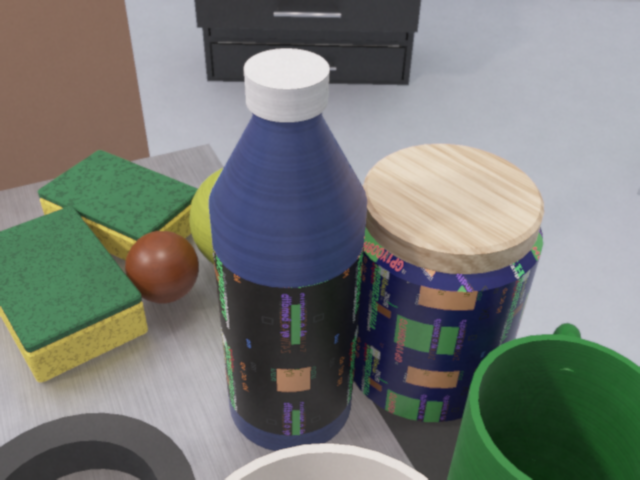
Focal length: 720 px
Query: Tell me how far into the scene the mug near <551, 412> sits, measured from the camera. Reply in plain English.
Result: The distance from the camera to the mug near <551, 412> is 30.6cm.
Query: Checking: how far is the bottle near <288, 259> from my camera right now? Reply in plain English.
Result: The distance between the lens and the bottle near <288, 259> is 26.9cm.
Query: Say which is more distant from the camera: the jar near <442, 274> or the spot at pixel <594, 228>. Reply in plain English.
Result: Given the jar near <442, 274> and the spot at pixel <594, 228>, the farther one from the lens is the spot at pixel <594, 228>.
